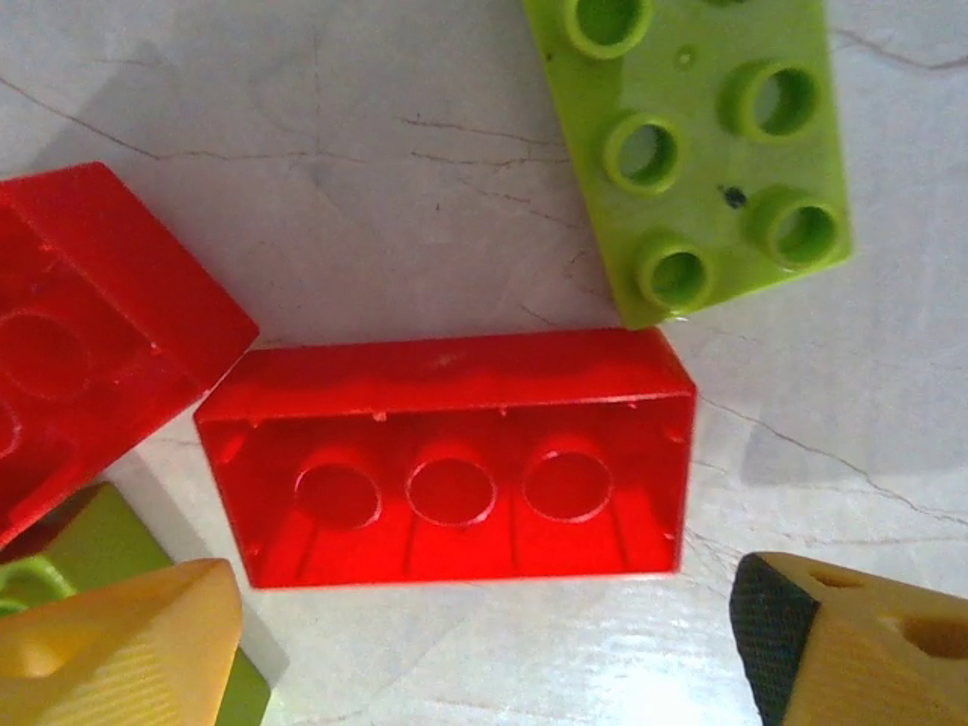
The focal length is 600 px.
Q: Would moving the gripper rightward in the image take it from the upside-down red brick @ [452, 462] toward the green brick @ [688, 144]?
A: Yes
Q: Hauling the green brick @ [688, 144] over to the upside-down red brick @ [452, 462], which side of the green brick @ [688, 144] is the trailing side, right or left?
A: Right
